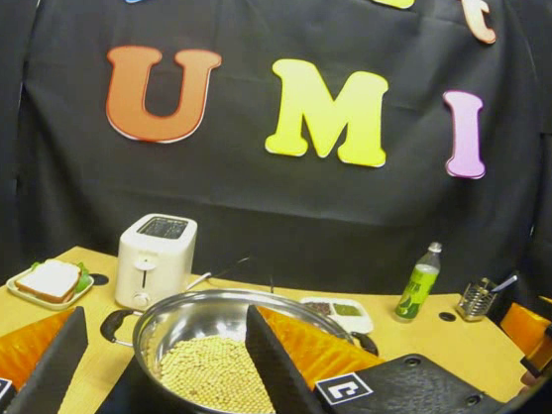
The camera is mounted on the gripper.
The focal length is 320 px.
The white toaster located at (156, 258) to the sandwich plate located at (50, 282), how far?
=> 20.5 cm.
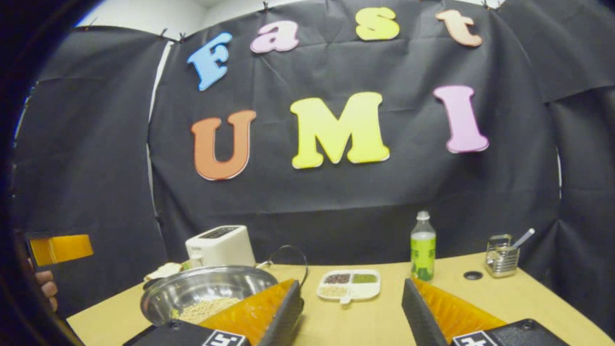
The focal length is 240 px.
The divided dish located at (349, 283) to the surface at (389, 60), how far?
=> 92.0 cm.
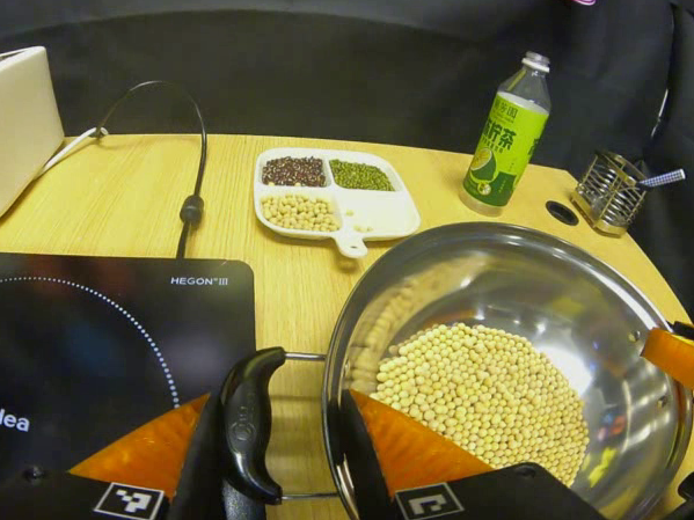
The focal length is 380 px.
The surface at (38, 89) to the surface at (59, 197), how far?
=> 15.1 cm.
